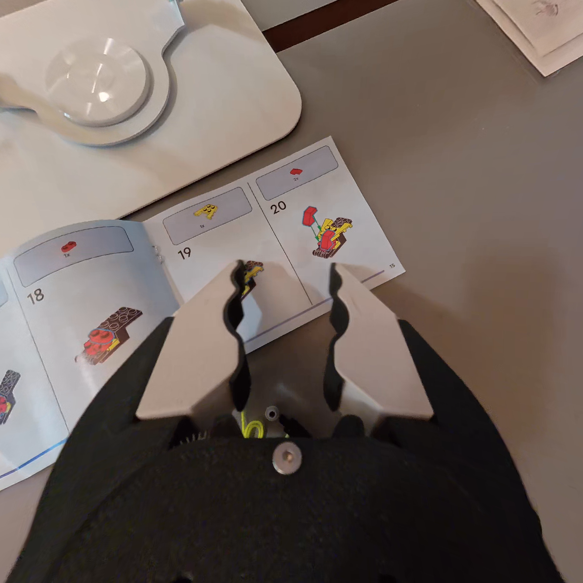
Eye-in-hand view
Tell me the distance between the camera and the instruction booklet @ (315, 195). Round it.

Approximately 16 centimeters.

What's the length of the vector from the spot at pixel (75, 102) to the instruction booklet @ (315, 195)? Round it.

Around 16 centimeters, point to point.

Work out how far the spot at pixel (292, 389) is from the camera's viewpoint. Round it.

14 centimeters from the camera.

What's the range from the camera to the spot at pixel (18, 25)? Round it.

It's roughly 16 centimeters from the lens.

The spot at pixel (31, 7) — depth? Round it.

The depth is 17 centimeters.

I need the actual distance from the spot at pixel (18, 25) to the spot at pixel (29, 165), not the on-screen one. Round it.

Around 10 centimeters.

